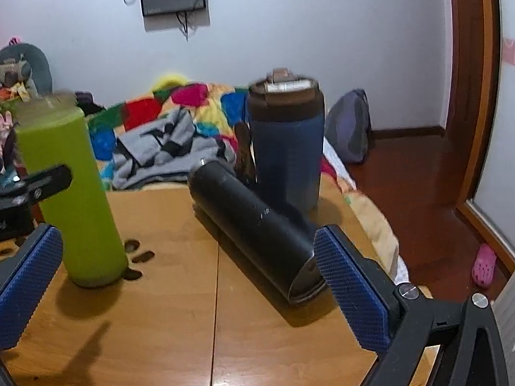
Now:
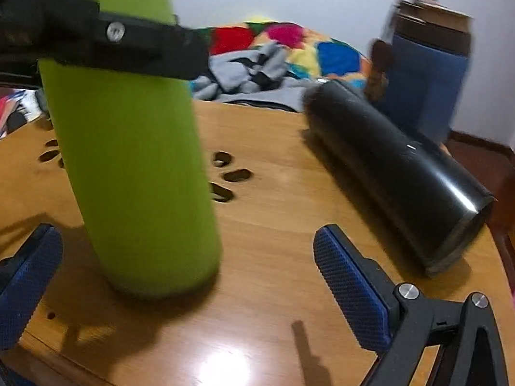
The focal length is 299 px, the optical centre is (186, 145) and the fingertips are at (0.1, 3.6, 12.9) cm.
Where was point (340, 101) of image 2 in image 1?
[216, 181]
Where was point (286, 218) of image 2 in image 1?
[183, 284]
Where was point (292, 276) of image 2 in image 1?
[190, 325]
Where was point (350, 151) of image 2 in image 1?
[226, 221]
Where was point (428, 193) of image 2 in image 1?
[276, 249]
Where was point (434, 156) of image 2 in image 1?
[282, 217]
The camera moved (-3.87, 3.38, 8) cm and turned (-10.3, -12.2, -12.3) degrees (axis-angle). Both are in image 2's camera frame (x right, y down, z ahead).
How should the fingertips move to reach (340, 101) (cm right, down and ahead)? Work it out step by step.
Same point in image 1: (216, 181)
Lens distortion: too large to triangulate
Depth by eye ≈ 22.9 cm
Right of the camera ≈ 13.2 cm
Down from the camera ≈ -3.8 cm
Offset = (right, down, depth) − fingertips = (13.2, -3.8, 22.9) − (0.1, 3.6, 12.9) = (13.1, -7.4, 10.0) cm
Between the fingers? no
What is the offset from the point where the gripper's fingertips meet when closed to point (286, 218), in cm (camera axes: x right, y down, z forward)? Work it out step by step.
Same point in image 1: (183, 284)
Lens distortion: too large to triangulate
Depth by eye ≈ 19.2 cm
Right of the camera ≈ 6.8 cm
Down from the camera ≈ 5.0 cm
Offset = (right, down, depth) − fingertips = (6.8, 5.0, 19.2) − (0.1, 3.6, 12.9) = (6.7, 1.4, 6.3) cm
Between the fingers? no
